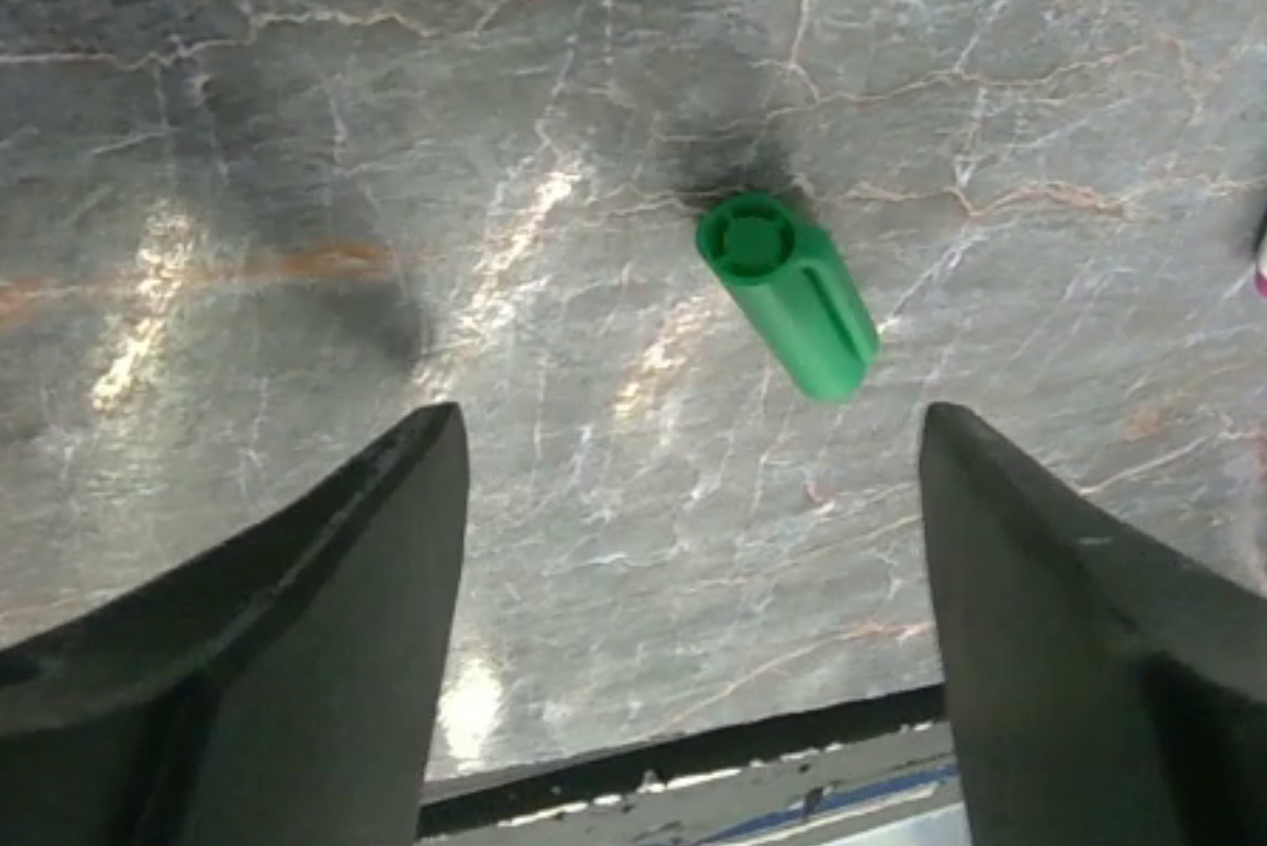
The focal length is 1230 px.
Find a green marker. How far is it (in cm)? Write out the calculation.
Position in the image: (767, 253)
Opposite edges: (753, 322), (837, 260)
Size in the image = √((837 − 753)² + (322 − 260)²) = 104 px
True size ≈ 1.3 cm
Depth = focal length × true size / size in the image = 1230 × 1.3 / 104 = 15.4 cm
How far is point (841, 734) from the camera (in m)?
0.386
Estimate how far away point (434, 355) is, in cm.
14.8
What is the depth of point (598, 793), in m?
0.329
